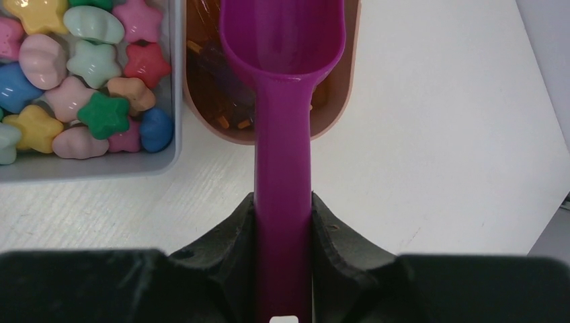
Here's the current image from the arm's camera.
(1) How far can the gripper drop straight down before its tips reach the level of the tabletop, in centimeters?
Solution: 7.3 centimeters
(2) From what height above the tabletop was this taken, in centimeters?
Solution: 19.7 centimeters
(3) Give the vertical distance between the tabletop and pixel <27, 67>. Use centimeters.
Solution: 1.9 centimeters
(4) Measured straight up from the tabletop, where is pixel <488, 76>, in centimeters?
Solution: 0.0 centimeters
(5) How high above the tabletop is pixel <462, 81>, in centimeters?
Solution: 0.0 centimeters
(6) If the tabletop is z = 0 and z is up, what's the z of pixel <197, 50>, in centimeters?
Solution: 2.5 centimeters
